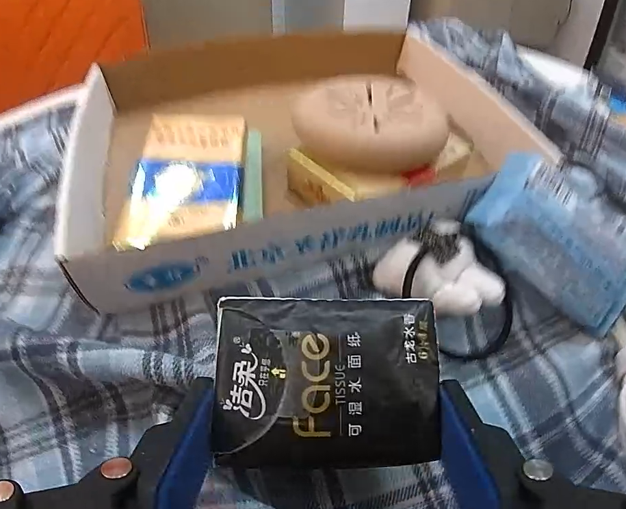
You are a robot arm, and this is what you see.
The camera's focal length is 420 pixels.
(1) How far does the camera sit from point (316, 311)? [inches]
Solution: 4.6 in.
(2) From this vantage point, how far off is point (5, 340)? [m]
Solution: 0.132 m.
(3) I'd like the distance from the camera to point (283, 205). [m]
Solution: 0.212 m.
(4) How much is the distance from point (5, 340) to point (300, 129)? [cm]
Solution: 16.3 cm.
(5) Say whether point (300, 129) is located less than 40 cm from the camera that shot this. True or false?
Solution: True.
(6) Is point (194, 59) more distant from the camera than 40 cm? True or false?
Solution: False.
